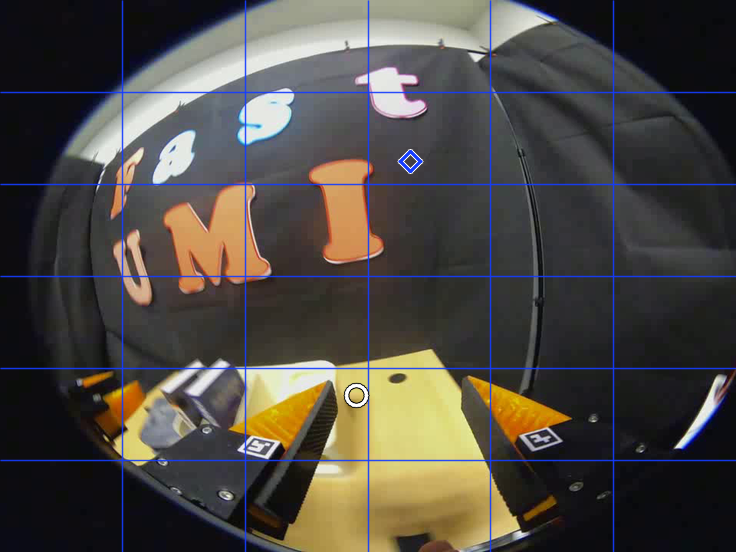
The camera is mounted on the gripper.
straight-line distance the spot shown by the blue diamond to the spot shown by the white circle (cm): 74
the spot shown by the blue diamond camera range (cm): 61
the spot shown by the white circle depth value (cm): 59
